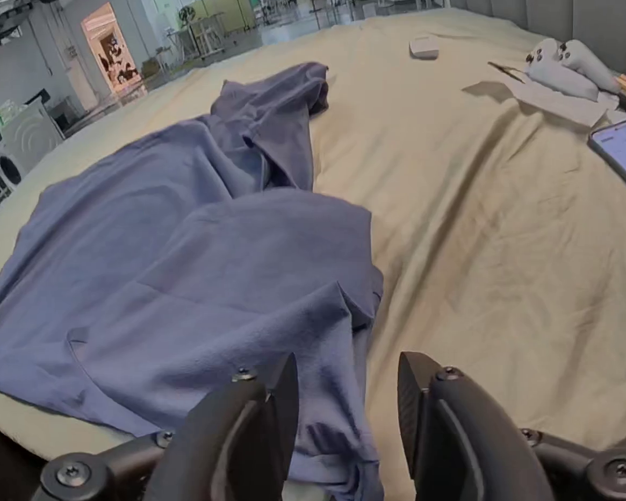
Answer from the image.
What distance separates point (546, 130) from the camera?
218 millimeters.
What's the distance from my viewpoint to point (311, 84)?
343 millimeters.
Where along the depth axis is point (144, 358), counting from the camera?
203 millimeters.
